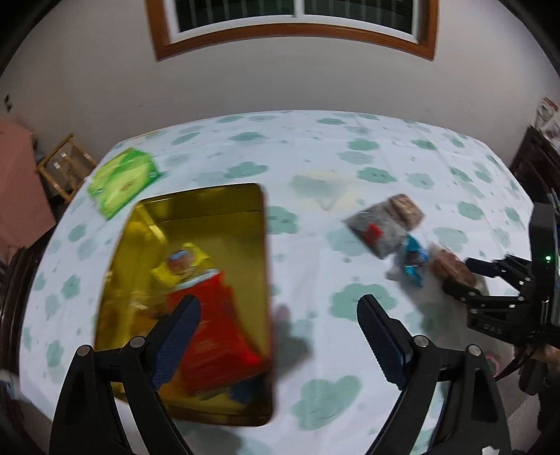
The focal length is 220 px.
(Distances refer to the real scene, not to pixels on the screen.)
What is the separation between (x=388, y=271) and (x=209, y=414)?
0.23 meters

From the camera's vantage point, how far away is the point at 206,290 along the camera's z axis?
0.18 m

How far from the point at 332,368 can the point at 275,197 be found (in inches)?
8.68

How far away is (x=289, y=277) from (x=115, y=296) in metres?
0.20

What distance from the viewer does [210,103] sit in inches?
38.36

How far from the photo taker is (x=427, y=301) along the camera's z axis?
7.52 inches

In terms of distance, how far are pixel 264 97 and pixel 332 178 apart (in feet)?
3.11

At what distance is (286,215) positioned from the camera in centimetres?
27.1

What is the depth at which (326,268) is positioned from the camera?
225 millimetres

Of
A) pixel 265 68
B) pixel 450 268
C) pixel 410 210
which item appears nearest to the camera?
pixel 450 268

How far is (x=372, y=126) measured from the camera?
0.43 m

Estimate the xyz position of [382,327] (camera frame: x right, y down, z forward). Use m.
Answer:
(0.044, 0.038, 0.078)

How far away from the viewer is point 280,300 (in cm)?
20.7

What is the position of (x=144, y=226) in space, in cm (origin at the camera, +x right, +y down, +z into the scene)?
(-18.2, -1.5, 24.9)

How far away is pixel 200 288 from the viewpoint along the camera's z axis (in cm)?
18.7

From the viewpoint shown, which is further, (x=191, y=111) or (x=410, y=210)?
(x=191, y=111)

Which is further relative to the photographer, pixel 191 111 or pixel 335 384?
pixel 191 111

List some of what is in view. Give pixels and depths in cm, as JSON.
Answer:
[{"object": "yellow-wrapped sweet", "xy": [182, 266], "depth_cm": 21.3}, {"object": "red packet", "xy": [219, 326], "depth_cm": 14.9}]
